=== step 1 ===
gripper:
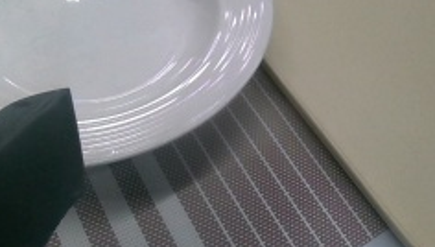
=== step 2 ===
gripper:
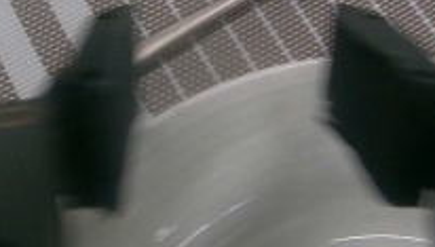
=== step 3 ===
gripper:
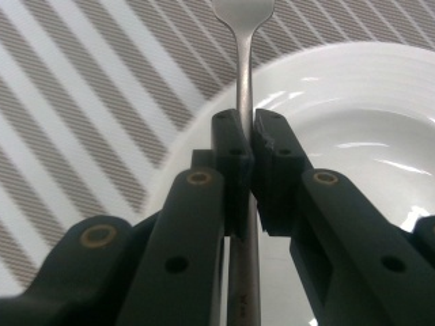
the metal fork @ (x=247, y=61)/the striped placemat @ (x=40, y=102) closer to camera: the metal fork
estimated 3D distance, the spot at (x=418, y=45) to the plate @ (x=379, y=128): 6.8 centimeters
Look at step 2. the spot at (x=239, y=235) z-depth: 12.5 centimeters
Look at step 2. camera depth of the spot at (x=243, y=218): 12.3 centimeters
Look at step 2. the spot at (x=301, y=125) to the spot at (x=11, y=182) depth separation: 5.6 centimeters
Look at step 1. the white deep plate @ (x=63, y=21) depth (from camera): 25.2 centimeters
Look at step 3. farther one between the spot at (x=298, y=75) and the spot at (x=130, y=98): the spot at (x=130, y=98)
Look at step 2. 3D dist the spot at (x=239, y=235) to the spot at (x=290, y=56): 6.4 centimeters
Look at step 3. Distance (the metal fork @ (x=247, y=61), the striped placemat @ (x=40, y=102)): 11.3 centimeters
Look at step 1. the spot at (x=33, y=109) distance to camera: 8.0 centimeters
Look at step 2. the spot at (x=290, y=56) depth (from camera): 15.6 centimeters
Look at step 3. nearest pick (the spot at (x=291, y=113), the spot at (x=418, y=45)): the spot at (x=291, y=113)
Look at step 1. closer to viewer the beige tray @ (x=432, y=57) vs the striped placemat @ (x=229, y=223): the striped placemat
